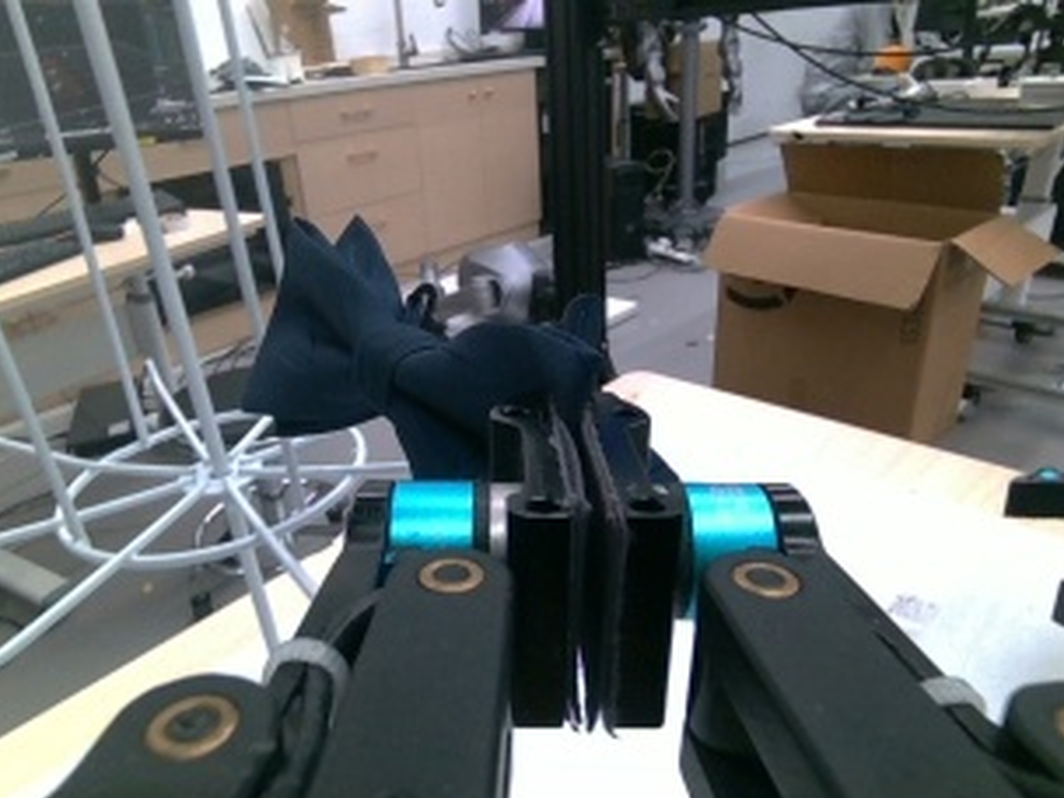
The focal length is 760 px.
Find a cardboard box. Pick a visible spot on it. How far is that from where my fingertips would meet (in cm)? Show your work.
Where the fingertips would meet: at (554, 470), depth: about 11.4 cm
Cardboard box: at (852, 257), depth: about 160.0 cm
Forward = object depth - fingertip depth = 160.0 - 11.4 = 148.6 cm
Right of the fingertips: about 75.5 cm
Down from the fingertips: about -35.2 cm
Straight-line distance = sqrt(forward^2 + right^2 + down^2) = sqrt(148.6^2 + 75.5^2 + (-35.2)^2) = 170.4 cm
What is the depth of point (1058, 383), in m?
1.903
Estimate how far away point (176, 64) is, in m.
1.729
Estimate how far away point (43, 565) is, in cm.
166.5
